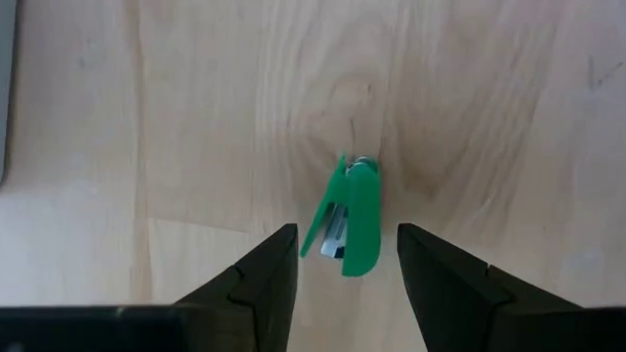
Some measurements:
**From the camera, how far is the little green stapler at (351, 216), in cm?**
11 cm.

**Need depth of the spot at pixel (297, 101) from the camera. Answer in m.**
0.12 m.

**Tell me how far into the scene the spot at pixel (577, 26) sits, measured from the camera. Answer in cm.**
10 cm.

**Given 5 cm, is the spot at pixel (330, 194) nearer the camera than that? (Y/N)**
N.

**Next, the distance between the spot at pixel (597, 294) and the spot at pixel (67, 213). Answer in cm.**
22 cm.

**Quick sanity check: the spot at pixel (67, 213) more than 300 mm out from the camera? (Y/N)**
N.

